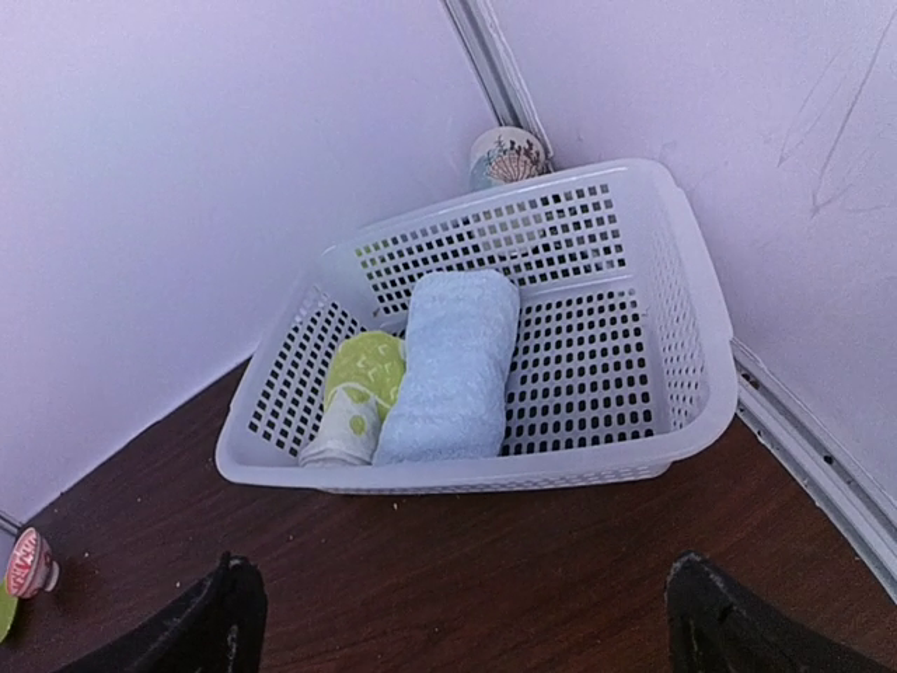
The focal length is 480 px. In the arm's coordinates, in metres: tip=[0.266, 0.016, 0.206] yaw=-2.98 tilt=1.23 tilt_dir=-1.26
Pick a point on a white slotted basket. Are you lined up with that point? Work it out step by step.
White slotted basket: at (701, 407)
Going straight down, the gripper lands at: (602, 655)
Error right in the image: about 0.080 m
Error up in the image: about 0.096 m
Image right, in the arm's axes = (cos(yaw), sin(yaw)) = (cos(-2.98), sin(-2.98)) = (-0.987, -0.161)
Image up, in the arm's axes = (-sin(yaw), cos(yaw)) = (0.161, -0.987)
Move = error right * image right + error up * image up = 0.080 * (-0.987, -0.161) + 0.096 * (0.161, -0.987) = (-0.064, -0.108) m
Goal = tip + move = (0.266, 0.016) + (-0.064, -0.108) = (0.202, -0.092) m
Distance to move = sqrt((-0.064)^2 + (-0.108)^2) = 0.126 m
Lined up (within 0.02 m)? 0.126 >= 0.02, so no
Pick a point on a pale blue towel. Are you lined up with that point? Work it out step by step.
Pale blue towel: at (452, 365)
Going straight down, the gripper lands at: (602, 655)
Error right in the image: about -0.066 m
Error up in the image: about 0.200 m
Image right, in the arm's axes = (cos(yaw), sin(yaw)) = (cos(-2.98), sin(-2.98)) = (-0.987, -0.161)
Image up, in the arm's axes = (-sin(yaw), cos(yaw)) = (0.161, -0.987)
Move = error right * image right + error up * image up = -0.066 * (-0.987, -0.161) + 0.200 * (0.161, -0.987) = (0.097, -0.187) m
Goal = tip + move = (0.266, 0.016) + (0.097, -0.187) = (0.363, -0.171) m
Distance to move = sqrt(0.097^2 + (-0.187)^2) = 0.211 m
Lined up (within 0.02 m)? 0.211 >= 0.02, so no
